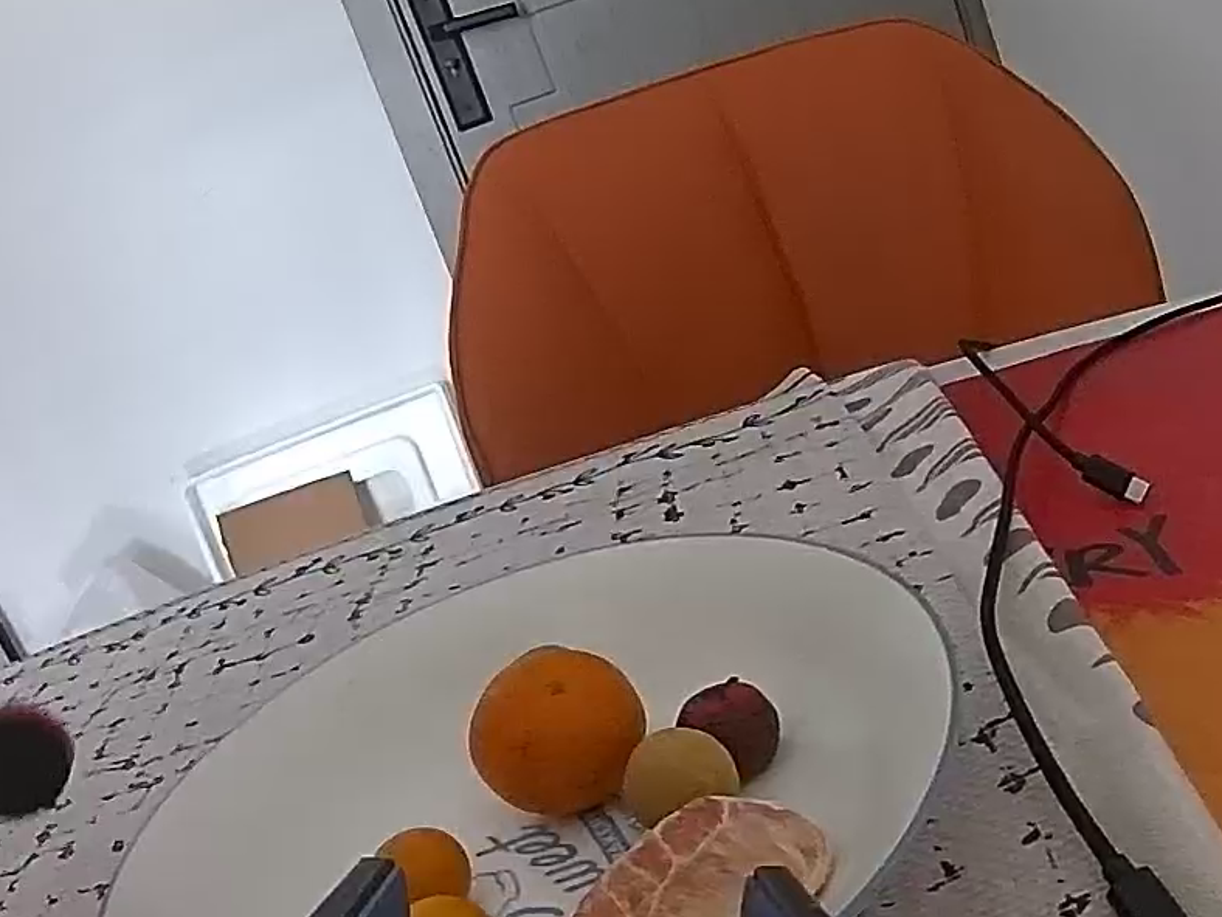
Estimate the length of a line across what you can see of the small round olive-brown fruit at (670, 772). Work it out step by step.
True span ≈ 2.5 cm
Endpoints: (622, 791), (726, 751)
Span in pixels = √((726 - 622)² + (791 - 751)²) = 111 px
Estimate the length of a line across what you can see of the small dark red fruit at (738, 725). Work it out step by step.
True span ≈ 2.3 cm
Endpoints: (701, 691), (773, 756)
Span in pixels = √((773 - 701)² + (756 - 691)²) = 97 px
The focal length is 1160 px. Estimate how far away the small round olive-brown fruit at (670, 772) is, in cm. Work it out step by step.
Depth = focal length · true span / span in pixels = 1160 · 2.5 / 111 = 26.1 cm
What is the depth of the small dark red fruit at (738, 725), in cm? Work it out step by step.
Depth = focal length · true span / span in pixels = 1160 · 2.3 / 97 = 27.5 cm
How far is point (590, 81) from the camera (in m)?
1.55
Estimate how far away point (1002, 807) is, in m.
0.23
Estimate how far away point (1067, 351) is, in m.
0.47
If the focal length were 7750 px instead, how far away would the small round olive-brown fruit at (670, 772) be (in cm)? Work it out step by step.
Depth = focal length · true span / span in pixels = 7750 · 2.5 / 111 = 174.5 cm
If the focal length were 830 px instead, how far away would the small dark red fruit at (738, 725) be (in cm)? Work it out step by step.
Depth = focal length · true span / span in pixels = 830 · 2.3 / 97 = 19.7 cm
